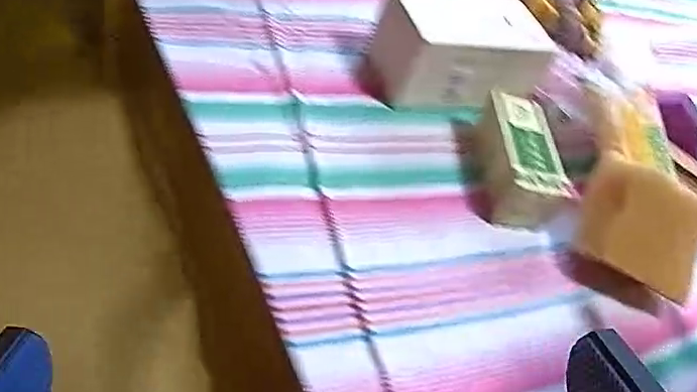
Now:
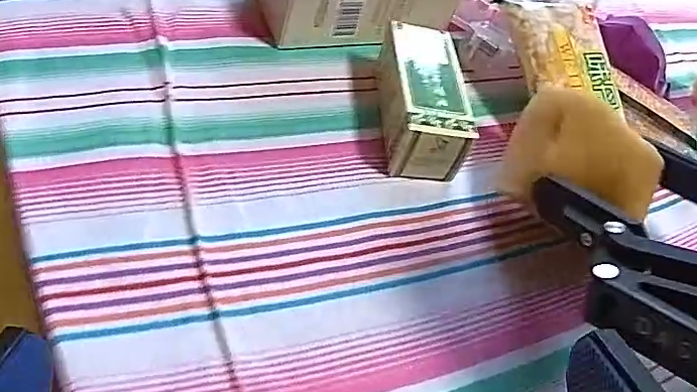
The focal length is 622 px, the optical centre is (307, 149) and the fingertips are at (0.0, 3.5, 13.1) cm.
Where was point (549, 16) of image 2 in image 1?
[619, 93]
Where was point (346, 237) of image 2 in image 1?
[464, 273]
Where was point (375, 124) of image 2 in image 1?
[477, 179]
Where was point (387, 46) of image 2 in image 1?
[487, 113]
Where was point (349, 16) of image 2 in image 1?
[456, 85]
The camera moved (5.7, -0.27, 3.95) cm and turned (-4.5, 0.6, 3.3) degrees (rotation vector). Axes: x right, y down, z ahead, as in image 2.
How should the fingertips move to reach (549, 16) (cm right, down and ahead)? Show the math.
Match in image 1: (619, 93)
Lens distortion: too large to triangulate
Depth by eye ≈ 29.7 cm
Right of the camera ≈ 12.4 cm
Down from the camera ≈ -6.8 cm
From the fingertips = (right, down, depth) - fingertips = (12.4, -6.8, 29.7) - (0.0, 3.5, 13.1) = (12.4, -10.3, 16.6) cm
Would closing now pinch that exact spot? no
